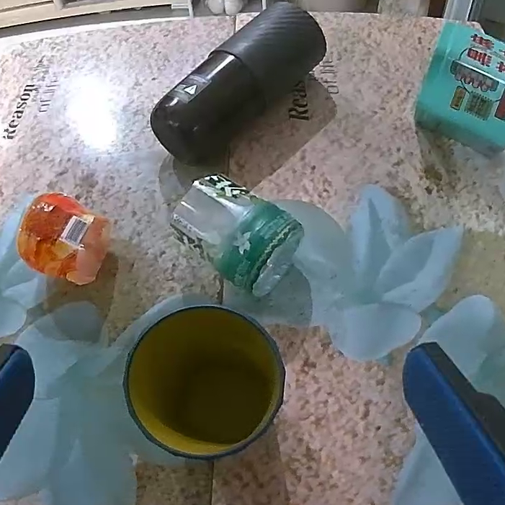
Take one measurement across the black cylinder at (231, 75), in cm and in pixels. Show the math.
Actual size ≈ 7.2 cm
Edges: (210, 52), (265, 112)
Size in the image = sqrt((265 - 210)^2 + (112 - 52)^2) = 81 px
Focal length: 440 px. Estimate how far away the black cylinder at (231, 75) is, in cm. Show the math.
Distance = focal length * actual size / size in the image = 440 * 7.2 / 81 = 39.1 cm
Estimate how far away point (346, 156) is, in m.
0.39
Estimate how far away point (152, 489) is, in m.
0.27
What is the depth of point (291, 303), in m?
0.33
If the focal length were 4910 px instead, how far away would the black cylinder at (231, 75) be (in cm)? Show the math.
Distance = focal length * actual size / size in the image = 4910 * 7.2 / 81 = 436.4 cm
